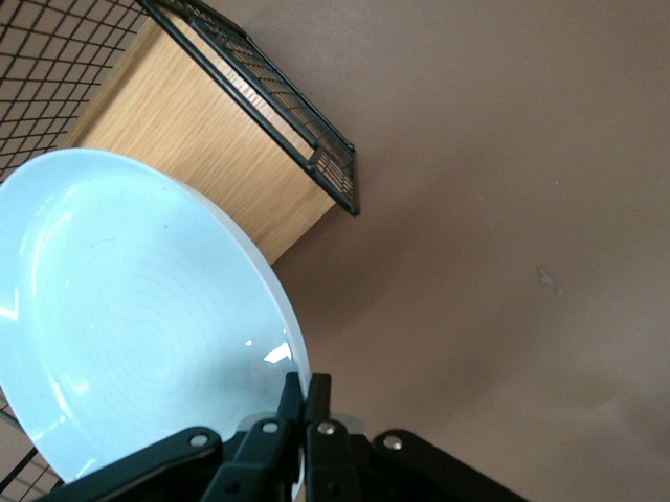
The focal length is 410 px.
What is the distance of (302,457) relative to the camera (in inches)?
5.01

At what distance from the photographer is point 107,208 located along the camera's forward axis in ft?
0.549

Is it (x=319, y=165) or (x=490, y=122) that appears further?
(x=490, y=122)

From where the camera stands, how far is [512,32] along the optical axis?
1.210ft

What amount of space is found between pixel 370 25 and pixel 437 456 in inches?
14.74

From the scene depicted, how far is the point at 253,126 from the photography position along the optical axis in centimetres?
24.8

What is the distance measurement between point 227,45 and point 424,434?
50.9 centimetres

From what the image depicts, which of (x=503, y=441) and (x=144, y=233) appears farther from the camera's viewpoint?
(x=503, y=441)

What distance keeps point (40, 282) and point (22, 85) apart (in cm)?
32.0

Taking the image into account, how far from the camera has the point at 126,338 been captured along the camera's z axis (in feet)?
0.622

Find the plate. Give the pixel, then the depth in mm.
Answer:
(136, 313), 183 mm

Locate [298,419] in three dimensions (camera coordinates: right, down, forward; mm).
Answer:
(-12, 53, 127)

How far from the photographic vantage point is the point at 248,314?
0.160 m

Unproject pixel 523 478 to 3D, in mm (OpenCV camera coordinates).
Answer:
(261, 317, 563)

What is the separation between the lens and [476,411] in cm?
52.4

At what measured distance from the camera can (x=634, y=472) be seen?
552 mm

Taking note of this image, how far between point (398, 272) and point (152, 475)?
379 millimetres

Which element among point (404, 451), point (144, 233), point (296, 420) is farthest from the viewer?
point (144, 233)
